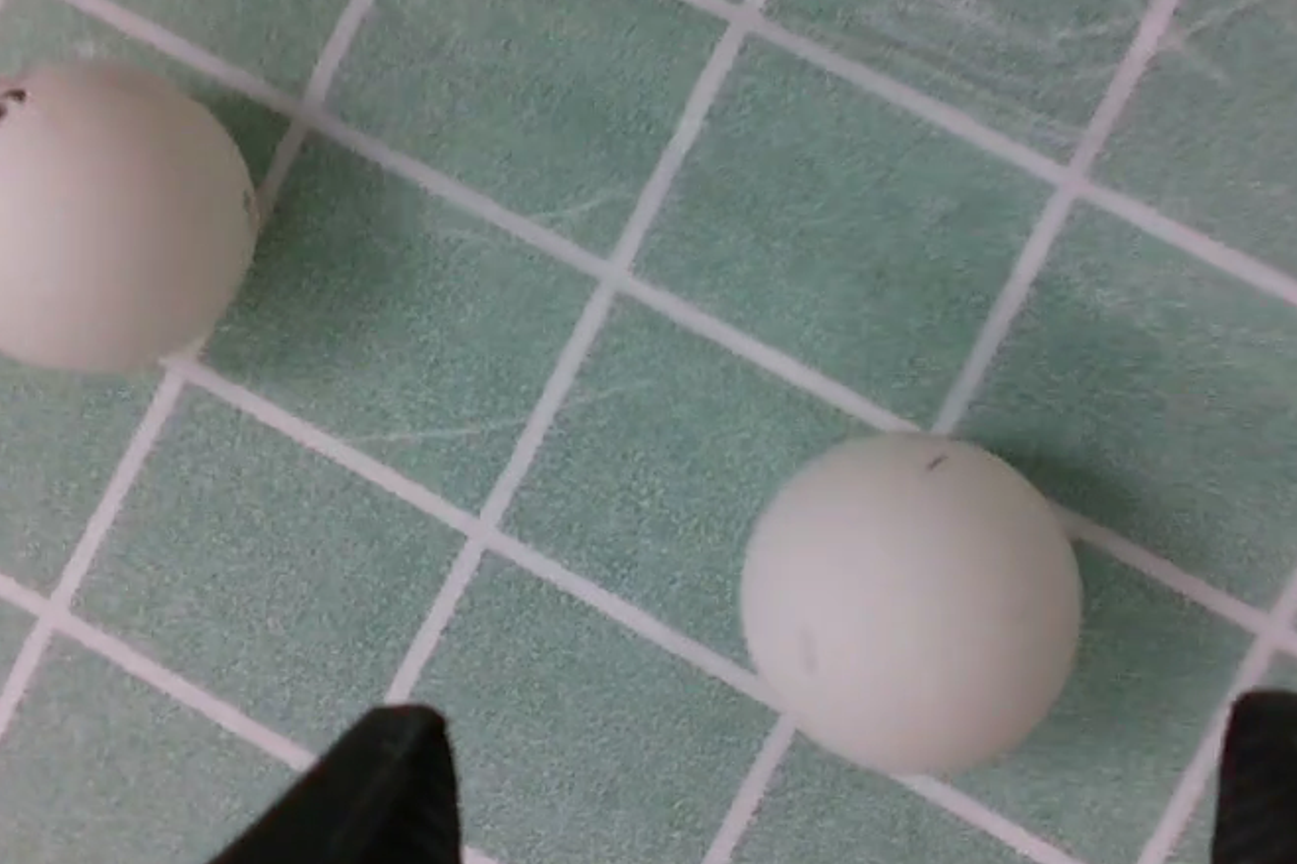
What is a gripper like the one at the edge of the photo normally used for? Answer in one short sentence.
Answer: It is used for grasping and moving objects.
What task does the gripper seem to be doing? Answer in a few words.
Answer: Reaching to pick up a ball
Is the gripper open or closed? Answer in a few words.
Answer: Open
What's the distance from my viewpoint to the plain ball at 912,603?
Answer: approx. 7.8 in
Would a ruler show the plain ball at 912,603 as wider than 0.8 in? (Y/N)
Answer: Y
